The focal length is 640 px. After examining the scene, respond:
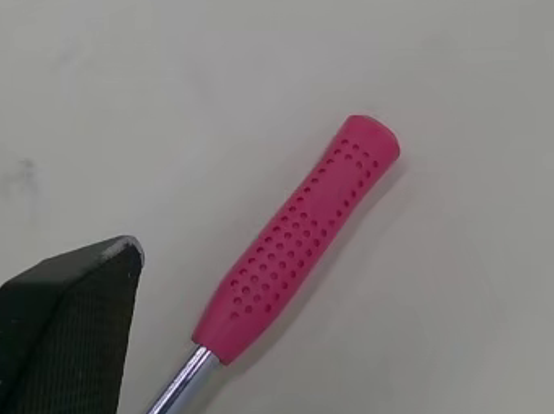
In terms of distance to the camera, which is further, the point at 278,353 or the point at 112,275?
the point at 278,353

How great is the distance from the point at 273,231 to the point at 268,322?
3.1 centimetres

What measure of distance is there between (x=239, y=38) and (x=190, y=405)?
0.471 ft

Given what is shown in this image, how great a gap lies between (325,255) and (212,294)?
43 millimetres

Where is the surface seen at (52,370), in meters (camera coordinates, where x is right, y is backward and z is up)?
(-0.024, -0.068, -0.017)

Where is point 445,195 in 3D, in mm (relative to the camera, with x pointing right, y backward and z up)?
(65, -240, 4)

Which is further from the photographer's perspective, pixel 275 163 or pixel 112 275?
pixel 275 163

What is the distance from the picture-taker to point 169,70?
252 mm

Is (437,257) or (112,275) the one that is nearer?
(112,275)

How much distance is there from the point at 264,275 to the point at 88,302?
0.434 ft

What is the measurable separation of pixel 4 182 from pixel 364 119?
0.132 metres

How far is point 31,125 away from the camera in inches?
9.48

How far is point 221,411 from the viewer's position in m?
0.209

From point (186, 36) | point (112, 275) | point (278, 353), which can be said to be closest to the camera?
point (112, 275)

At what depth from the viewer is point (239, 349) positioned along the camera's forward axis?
20.5 cm

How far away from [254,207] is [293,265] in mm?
33

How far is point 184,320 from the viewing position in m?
0.219

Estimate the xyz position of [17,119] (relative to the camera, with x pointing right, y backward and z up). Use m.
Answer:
(-0.097, -0.241, 0.032)

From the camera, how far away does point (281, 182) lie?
23.9 centimetres

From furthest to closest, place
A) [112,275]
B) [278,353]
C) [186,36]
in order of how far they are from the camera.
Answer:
[186,36] > [278,353] > [112,275]

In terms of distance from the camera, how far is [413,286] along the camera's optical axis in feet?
0.745

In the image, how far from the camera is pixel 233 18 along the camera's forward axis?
263mm

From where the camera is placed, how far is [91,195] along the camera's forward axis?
0.233 meters
